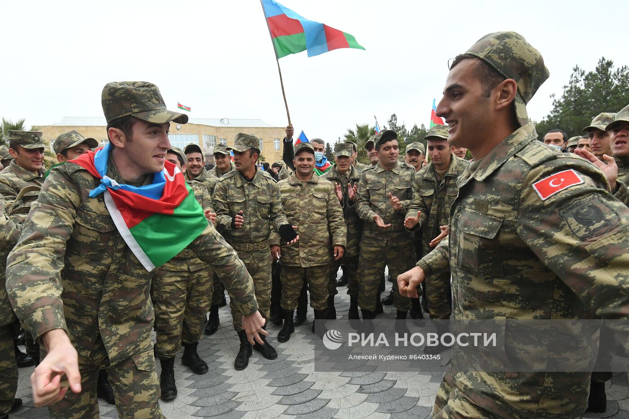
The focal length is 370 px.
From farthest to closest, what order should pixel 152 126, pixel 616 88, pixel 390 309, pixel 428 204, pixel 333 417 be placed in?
pixel 616 88 > pixel 390 309 > pixel 428 204 > pixel 333 417 > pixel 152 126

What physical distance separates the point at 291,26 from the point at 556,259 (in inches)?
212

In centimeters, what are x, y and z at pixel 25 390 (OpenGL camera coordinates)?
(-300, -188, -382)

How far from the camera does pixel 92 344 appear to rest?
2195 mm

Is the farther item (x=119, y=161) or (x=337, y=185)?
(x=337, y=185)

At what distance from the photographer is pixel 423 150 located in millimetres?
6441

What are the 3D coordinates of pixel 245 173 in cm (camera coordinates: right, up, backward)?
(-88, 46, -474)

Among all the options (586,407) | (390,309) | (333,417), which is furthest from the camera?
(390,309)

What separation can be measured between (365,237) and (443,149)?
1.52 m

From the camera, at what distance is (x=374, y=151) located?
316 inches

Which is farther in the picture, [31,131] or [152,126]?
[31,131]

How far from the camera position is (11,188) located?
15.4 ft

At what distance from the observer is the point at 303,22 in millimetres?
5570

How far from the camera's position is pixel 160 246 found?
86.1 inches

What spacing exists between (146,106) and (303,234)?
3045 mm

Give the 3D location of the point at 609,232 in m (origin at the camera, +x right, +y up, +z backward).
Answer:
(0.87, -0.07, -1.08)

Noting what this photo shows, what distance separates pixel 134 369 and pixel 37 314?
935 millimetres

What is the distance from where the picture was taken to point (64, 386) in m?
1.42

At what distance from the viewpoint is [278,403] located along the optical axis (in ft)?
11.0

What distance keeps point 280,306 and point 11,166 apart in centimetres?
424

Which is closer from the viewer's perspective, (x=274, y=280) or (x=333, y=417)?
(x=333, y=417)

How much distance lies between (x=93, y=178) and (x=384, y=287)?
508cm

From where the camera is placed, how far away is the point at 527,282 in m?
1.44
